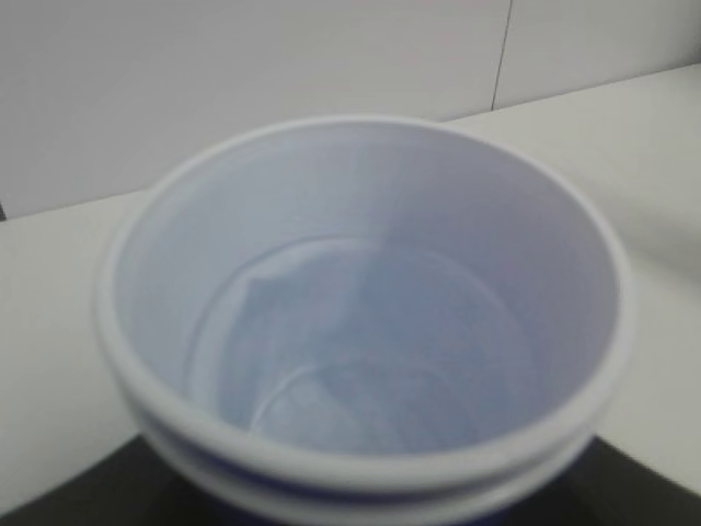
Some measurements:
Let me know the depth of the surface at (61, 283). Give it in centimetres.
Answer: 27.0 cm
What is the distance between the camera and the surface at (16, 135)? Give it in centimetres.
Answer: 29.7 cm
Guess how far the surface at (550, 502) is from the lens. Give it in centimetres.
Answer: 7.1 cm
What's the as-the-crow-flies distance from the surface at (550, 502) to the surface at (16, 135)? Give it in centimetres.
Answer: 32.2 cm
